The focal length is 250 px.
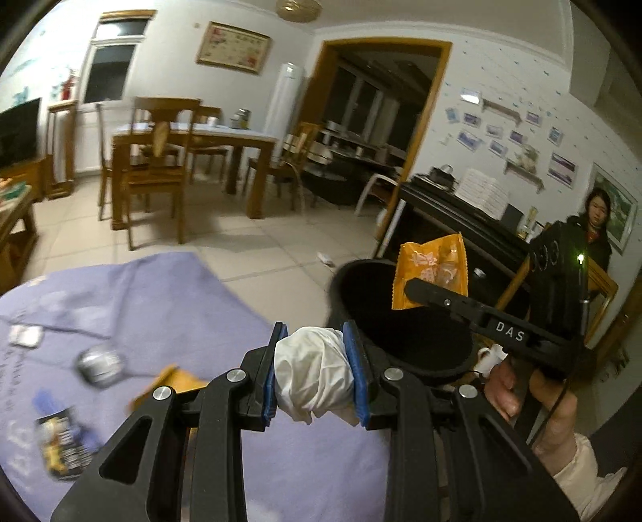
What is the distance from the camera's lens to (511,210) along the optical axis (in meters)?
1.317

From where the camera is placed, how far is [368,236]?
2.677m

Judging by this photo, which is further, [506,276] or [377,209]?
[377,209]

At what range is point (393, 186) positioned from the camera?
2.940m

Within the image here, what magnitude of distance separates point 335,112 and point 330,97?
324mm

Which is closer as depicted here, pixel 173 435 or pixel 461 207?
pixel 173 435

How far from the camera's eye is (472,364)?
292 millimetres

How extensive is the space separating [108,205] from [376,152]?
13.925 feet

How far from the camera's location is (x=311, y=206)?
298.6 centimetres

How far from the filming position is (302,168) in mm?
2535

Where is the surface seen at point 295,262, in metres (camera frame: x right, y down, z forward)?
(-0.144, -0.045, 1.807)

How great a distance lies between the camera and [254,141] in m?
1.780

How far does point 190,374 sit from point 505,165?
7.515 ft

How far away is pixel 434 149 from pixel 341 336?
2.460 metres

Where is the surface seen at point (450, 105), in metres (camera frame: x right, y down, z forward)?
(1.266, -1.537, 1.700)

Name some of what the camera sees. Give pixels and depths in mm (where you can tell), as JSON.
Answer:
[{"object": "purple-covered table", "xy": [169, 305], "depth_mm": 246}, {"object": "seated person", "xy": [596, 225]}, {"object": "dark packet", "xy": [64, 446]}, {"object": "small flat box", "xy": [26, 335]}, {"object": "black trash bin", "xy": [401, 333], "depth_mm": 476}, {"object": "crumpled white tissue", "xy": [315, 376], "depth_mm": 85}]

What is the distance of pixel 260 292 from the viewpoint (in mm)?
1426

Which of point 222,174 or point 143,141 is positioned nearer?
point 143,141
